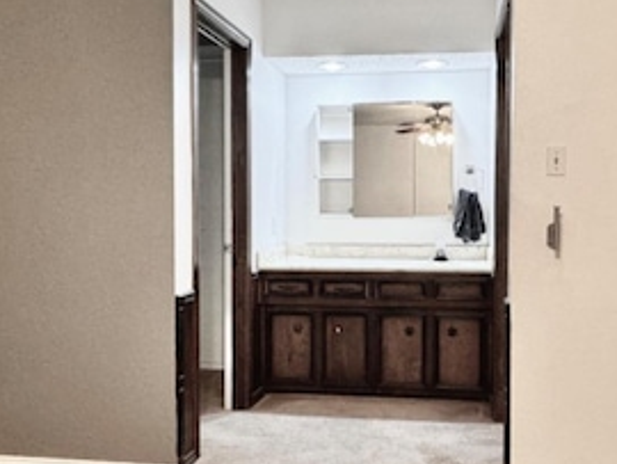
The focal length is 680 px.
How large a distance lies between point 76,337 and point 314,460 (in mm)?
1204

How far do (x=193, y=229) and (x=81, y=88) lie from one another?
31.3 inches

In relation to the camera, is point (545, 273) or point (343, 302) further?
point (343, 302)

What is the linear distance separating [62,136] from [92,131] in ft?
0.46

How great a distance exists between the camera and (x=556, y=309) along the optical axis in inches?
103

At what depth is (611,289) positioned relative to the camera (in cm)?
256

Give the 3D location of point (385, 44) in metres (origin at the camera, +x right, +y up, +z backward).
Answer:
(0.48, 1.15, -4.10)

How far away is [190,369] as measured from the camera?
3.19m

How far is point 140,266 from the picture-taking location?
304 centimetres

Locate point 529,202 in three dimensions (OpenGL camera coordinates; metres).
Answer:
(0.89, 0.12, -2.63)

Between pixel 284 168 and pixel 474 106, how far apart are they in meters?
1.41

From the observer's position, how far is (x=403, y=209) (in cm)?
466

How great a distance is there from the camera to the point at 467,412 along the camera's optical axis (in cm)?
381

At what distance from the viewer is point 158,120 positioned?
2.99 metres

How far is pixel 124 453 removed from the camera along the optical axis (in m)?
3.08

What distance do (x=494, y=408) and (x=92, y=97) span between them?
8.55ft

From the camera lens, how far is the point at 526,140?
2.61 meters

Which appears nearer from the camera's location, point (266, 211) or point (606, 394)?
point (606, 394)

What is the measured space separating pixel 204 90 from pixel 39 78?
157cm

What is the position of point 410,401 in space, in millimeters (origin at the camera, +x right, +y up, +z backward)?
(626, -1016, -4053)

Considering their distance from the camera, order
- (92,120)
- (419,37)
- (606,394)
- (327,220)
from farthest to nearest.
1. (327,220)
2. (419,37)
3. (92,120)
4. (606,394)

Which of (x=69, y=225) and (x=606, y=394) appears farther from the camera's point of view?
(x=69, y=225)

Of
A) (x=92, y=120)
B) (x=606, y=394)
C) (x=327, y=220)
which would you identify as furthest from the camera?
(x=327, y=220)
